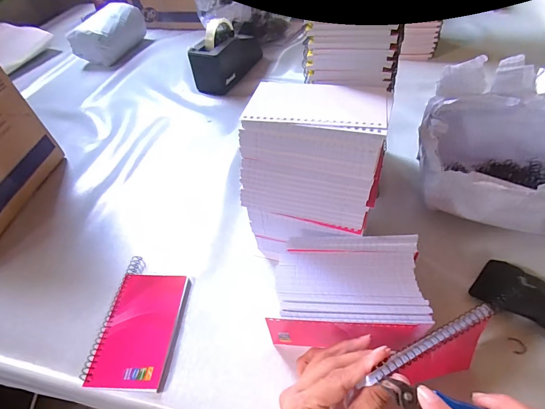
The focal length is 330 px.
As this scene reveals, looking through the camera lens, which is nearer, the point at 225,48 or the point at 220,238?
the point at 220,238

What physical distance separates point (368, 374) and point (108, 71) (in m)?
0.940

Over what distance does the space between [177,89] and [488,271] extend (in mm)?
682

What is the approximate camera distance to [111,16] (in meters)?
0.851

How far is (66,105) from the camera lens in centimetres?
72.9

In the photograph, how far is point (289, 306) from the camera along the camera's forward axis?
0.305 meters

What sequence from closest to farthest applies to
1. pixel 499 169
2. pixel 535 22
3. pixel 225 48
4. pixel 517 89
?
pixel 517 89 → pixel 499 169 → pixel 225 48 → pixel 535 22

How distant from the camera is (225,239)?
46.0 cm

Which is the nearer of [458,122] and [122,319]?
[122,319]

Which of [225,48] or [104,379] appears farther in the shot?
[225,48]

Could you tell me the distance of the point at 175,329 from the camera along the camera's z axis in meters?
0.377

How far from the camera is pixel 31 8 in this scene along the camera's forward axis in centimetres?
118.7

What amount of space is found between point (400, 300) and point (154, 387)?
0.258m

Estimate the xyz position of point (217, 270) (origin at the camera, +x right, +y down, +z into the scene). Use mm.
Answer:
(-72, 85, 426)

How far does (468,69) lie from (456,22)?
55.5 centimetres

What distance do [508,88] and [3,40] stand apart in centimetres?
113.0

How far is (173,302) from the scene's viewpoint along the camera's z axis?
396 millimetres

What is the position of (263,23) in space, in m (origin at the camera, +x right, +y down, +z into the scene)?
(-0.023, -0.478, 0.868)

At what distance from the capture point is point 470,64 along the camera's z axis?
43.3 centimetres

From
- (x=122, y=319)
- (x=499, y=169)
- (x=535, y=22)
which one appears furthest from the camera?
(x=535, y=22)

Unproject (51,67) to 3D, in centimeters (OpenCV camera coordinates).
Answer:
(-58.8, -36.6, 87.7)

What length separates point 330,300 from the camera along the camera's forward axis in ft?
1.007

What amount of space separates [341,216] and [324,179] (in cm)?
4.2
